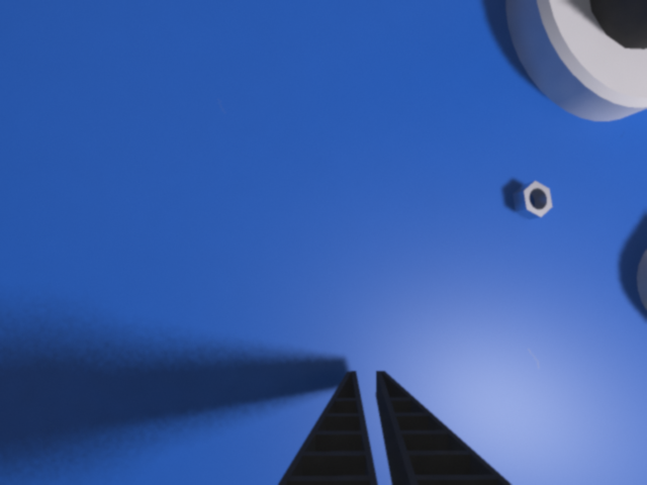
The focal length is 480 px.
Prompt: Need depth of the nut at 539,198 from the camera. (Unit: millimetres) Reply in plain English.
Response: It's 198 millimetres away.

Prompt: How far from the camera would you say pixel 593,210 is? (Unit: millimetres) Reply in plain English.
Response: Estimated at 211 millimetres.

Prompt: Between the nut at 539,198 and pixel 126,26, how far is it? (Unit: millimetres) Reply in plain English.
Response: Around 166 millimetres, point to point.

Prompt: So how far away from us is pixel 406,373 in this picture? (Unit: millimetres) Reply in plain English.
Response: 175 millimetres from the camera.

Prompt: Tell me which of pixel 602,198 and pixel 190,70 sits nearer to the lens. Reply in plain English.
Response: I'd say pixel 190,70.

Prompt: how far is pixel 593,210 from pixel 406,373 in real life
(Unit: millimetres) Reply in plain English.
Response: The distance is about 113 millimetres.

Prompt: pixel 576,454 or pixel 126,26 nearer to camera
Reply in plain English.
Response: Pixel 126,26, I think.

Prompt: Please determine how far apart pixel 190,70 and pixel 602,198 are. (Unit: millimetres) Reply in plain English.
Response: That's roughly 179 millimetres.

